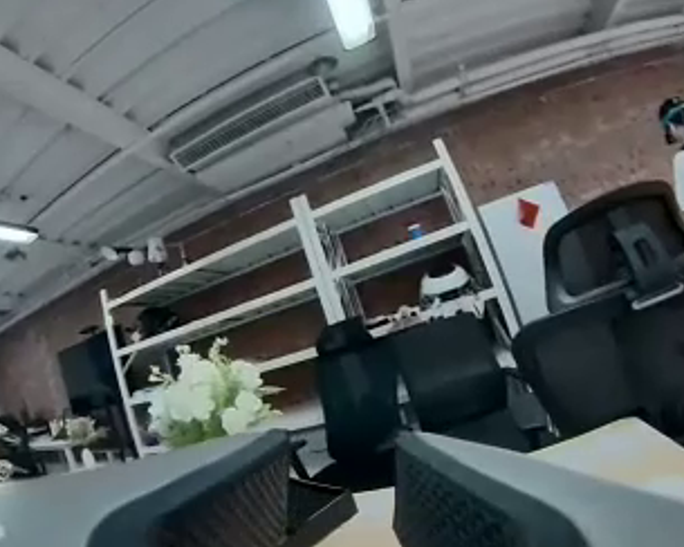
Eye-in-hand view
Who's closer to the camera, pixel (32, 346) or pixel (236, 135)?
A. pixel (236, 135)
B. pixel (32, 346)
A. pixel (236, 135)
For this photo, is pixel (102, 335) or pixel (427, 39) closer to the camera?
A. pixel (427, 39)
B. pixel (102, 335)
A. pixel (427, 39)
How far does pixel (550, 164) lie from the point of view of this shot?
A. 2.36 metres
B. 1.08 metres
A. 2.36 metres
Is pixel (276, 196) at a shallower depth than pixel (442, 314)?
A. No
B. Yes
A. No
